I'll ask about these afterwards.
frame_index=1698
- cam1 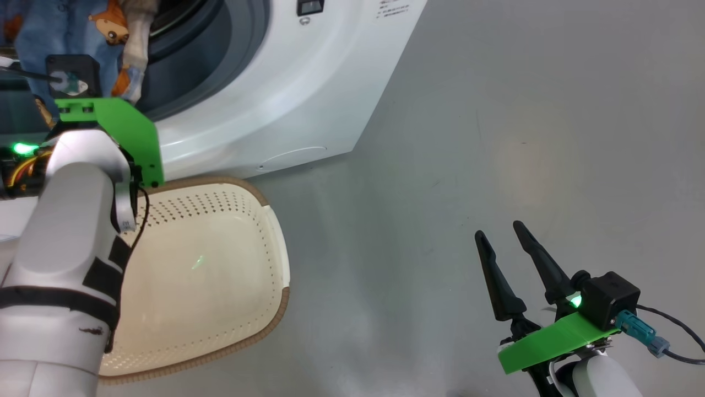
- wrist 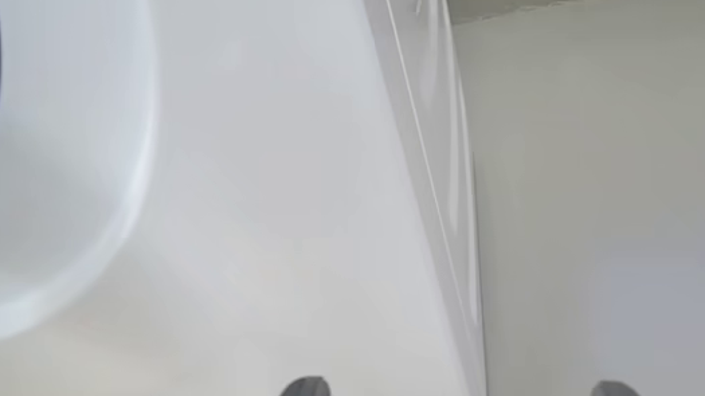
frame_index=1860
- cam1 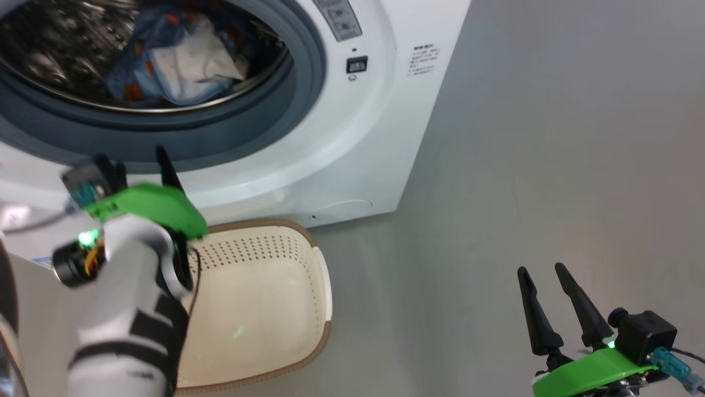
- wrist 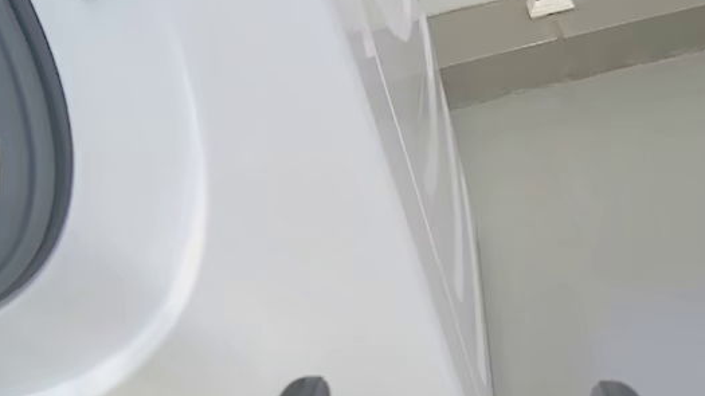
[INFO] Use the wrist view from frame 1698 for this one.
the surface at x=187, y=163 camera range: 273 mm.
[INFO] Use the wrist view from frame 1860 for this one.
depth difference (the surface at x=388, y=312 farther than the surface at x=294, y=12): 78 mm.
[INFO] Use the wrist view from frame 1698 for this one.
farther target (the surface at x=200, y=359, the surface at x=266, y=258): The surface at x=200, y=359.
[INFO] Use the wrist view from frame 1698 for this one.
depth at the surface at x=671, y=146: 595 mm.
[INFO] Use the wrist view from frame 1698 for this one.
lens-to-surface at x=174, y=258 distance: 309 mm.
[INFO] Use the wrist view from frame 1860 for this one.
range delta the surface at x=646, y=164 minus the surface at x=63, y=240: 360 mm.
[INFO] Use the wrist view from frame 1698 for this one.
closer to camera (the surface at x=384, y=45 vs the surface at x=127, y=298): The surface at x=384, y=45.
